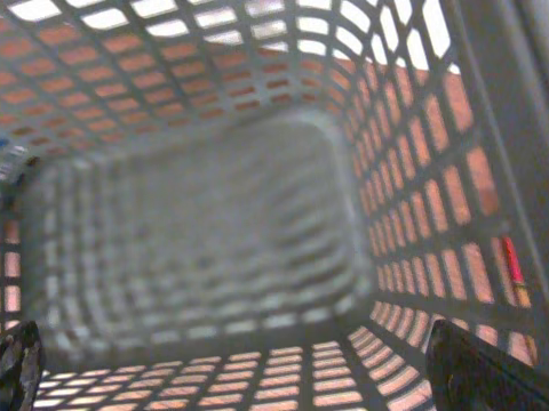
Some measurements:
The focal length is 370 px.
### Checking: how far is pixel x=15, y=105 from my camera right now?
~304 mm

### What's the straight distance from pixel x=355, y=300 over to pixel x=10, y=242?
~356 mm

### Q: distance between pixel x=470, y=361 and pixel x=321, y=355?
~234 mm

